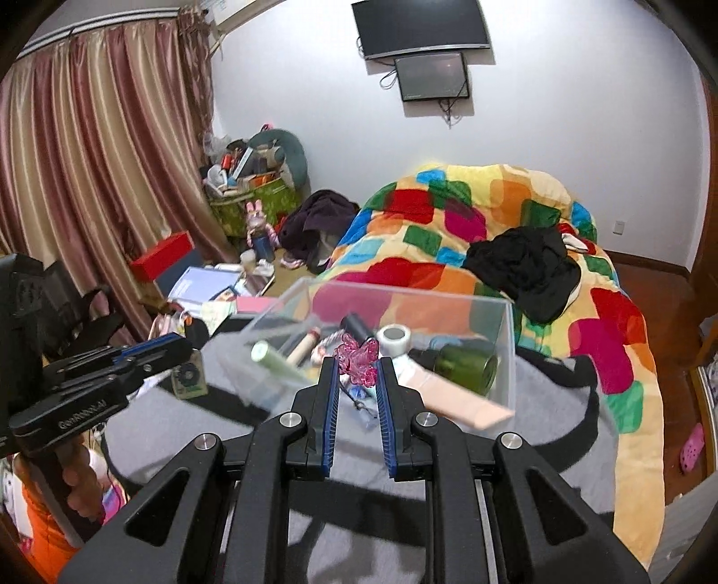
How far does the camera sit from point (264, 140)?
1679 mm

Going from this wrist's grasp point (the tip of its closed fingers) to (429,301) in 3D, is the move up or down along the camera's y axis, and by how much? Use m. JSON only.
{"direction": "up", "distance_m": 0.033}

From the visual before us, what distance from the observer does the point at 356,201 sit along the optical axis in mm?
1869

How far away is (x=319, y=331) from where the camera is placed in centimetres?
35.7

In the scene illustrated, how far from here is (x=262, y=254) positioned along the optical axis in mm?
1163

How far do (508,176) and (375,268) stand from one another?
544 millimetres

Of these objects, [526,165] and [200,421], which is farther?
[526,165]

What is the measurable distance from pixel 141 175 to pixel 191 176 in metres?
0.409

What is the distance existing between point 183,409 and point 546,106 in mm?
1897

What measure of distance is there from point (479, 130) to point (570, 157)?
591 mm

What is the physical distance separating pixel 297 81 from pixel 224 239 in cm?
124.6

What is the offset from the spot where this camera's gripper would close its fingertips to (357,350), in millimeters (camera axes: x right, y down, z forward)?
(1, -12, 2)

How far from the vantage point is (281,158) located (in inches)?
66.06

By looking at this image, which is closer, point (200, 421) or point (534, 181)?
point (200, 421)

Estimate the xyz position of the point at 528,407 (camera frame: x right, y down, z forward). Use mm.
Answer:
(174, 108, 219)

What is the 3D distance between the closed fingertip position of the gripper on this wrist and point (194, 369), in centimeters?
12.4

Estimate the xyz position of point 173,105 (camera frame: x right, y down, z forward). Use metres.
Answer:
(-1.285, -1.379, 1.314)

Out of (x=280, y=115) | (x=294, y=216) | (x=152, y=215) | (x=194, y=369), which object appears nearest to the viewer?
(x=194, y=369)

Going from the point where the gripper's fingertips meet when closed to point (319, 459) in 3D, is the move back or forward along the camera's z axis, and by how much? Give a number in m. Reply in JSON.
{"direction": "back", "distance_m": 0.063}

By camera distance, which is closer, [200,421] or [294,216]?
[200,421]

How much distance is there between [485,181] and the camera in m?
0.738

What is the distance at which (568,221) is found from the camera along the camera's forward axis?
2.185ft

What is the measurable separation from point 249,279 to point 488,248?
0.806 meters

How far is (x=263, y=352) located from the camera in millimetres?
196

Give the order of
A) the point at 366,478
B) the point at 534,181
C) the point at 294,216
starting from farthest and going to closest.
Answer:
the point at 294,216 → the point at 534,181 → the point at 366,478

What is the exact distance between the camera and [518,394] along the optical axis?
23.5cm

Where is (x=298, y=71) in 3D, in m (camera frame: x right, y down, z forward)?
(-0.363, -1.518, 1.377)
